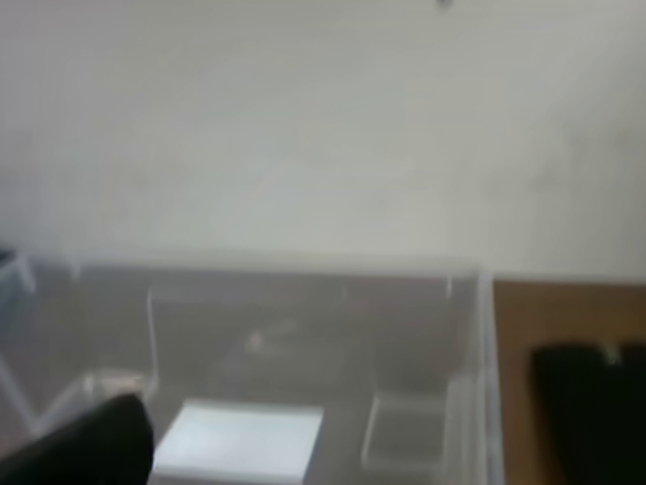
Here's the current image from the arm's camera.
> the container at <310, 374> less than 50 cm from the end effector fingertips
yes
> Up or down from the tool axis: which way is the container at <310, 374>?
down
